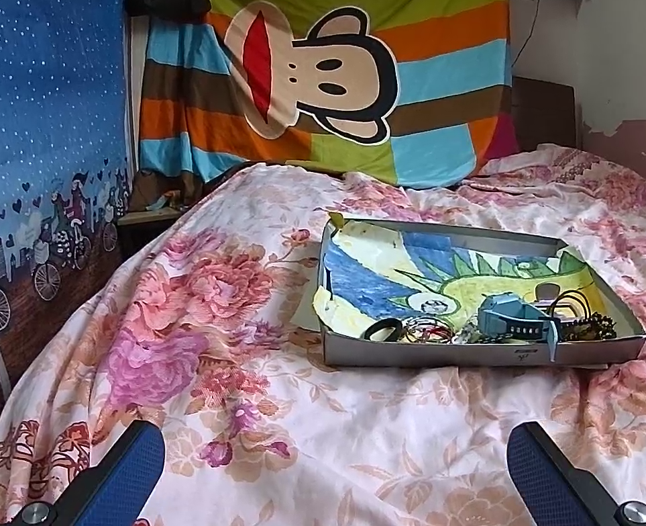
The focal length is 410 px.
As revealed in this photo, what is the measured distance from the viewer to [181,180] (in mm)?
1349

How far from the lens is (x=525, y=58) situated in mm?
1690

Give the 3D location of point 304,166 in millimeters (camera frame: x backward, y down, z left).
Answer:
(-1119, -267, 52)

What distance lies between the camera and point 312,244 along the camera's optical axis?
1.793ft

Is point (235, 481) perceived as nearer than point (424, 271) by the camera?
Yes

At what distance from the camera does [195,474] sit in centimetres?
22.7

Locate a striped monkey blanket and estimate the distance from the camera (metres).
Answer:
(330,41), 1.561 metres

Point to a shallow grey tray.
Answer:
(477,355)

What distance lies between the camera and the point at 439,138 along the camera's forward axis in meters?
1.42

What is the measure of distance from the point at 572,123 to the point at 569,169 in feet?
1.93

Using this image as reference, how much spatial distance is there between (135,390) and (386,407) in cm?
20.1

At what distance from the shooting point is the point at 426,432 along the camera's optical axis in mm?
279

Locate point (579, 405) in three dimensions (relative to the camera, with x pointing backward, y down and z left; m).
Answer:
(-0.310, 0.125, -0.236)

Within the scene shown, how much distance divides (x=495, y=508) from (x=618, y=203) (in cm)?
128.6

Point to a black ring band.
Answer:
(384,332)

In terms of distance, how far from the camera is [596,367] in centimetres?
34.4

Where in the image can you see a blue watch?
(518, 318)

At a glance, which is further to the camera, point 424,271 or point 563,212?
point 563,212

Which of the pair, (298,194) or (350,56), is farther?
(350,56)

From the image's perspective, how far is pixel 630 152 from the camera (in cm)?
135.5

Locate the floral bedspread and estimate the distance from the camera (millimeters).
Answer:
(343,445), 265 millimeters

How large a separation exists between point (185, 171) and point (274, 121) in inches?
13.85
